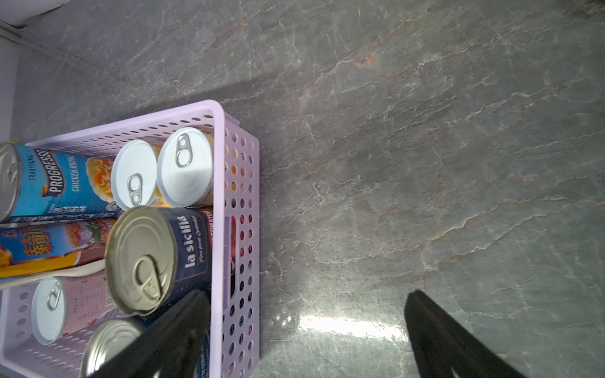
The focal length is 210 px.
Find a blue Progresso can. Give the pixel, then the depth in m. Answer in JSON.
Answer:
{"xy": [59, 183], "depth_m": 0.234}

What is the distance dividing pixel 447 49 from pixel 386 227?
0.17 metres

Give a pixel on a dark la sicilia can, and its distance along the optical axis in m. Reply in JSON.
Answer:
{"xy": [144, 258], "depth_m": 0.153}

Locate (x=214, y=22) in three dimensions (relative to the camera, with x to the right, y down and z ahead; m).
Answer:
(-0.126, -0.214, 0.301)

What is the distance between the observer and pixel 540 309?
0.532ft

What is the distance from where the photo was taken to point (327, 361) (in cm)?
20.9

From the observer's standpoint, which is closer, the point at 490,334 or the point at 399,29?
the point at 490,334

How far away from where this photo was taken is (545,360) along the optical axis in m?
0.16

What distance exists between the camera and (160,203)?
0.23 meters

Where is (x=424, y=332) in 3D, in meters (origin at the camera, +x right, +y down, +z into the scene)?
(0.047, 0.053, 0.082)

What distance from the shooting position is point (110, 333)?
151 millimetres

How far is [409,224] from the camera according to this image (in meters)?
0.20

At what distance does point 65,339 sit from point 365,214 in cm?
41.5

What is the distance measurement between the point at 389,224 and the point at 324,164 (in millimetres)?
85

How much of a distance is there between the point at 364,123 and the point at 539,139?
140 millimetres

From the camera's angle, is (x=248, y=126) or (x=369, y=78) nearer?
(x=369, y=78)

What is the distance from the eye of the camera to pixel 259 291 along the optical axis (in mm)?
239

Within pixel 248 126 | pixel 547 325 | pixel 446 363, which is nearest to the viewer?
pixel 446 363

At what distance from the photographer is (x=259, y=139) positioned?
258mm
